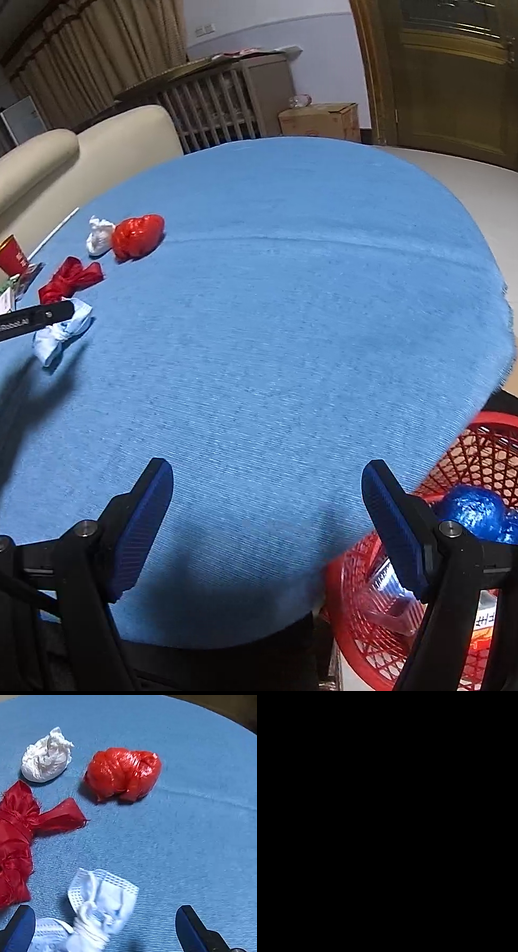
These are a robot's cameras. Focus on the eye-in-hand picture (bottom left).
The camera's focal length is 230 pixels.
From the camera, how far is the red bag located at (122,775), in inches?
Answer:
Depth: 8.3 inches.
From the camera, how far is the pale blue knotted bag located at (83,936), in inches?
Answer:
Depth: 5.0 inches.
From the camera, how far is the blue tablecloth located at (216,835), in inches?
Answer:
Depth: 8.4 inches.
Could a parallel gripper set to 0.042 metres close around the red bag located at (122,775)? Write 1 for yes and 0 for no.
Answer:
0
